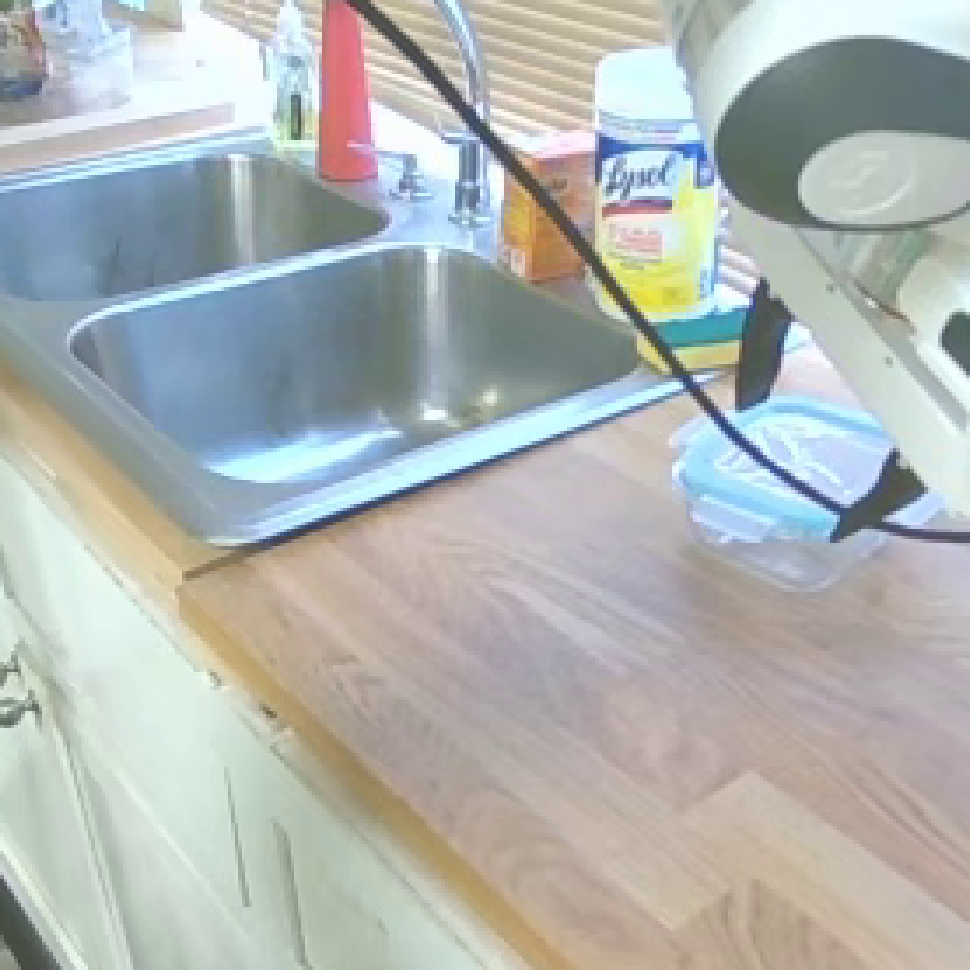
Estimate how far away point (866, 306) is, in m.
0.62
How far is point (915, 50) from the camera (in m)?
0.44
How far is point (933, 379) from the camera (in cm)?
60.2
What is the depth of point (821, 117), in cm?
44.5
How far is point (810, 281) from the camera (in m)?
0.65
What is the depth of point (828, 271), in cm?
63.4
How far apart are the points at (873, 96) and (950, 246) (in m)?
0.11
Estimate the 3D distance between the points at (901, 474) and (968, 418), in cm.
6.5
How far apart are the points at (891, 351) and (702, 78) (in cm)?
18.7
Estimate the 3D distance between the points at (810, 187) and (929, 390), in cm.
16.3
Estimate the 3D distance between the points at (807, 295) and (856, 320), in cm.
3.4
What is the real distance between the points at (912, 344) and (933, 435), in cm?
4.1
